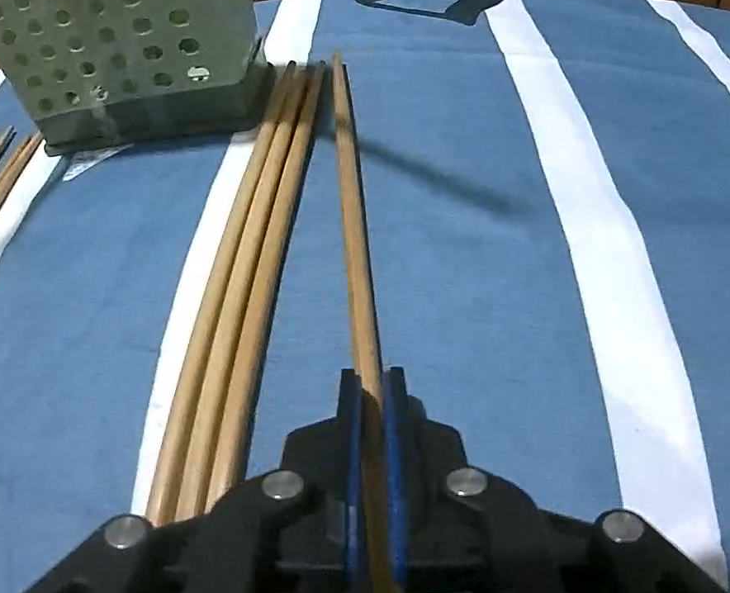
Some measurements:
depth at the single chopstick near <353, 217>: 17.5 cm
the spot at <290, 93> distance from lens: 22.3 cm
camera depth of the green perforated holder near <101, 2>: 16.0 cm
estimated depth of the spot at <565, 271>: 15.6 cm
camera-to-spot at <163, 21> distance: 17.1 cm
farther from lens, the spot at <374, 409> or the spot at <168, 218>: The spot at <168, 218>
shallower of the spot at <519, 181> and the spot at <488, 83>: The spot at <519, 181>
